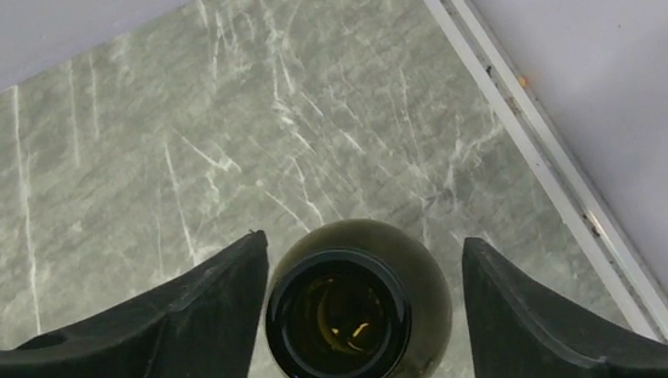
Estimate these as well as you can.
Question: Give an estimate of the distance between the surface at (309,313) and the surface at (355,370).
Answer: 1.4 cm

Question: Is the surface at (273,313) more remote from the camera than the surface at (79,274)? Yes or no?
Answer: no

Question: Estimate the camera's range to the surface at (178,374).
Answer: 8.9 cm

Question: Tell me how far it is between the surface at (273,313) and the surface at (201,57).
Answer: 36.9 cm

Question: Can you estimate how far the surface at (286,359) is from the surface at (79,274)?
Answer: 35.3 cm

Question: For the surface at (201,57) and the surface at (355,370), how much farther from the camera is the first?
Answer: 33.3 cm

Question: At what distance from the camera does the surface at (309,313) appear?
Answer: 10.4 cm

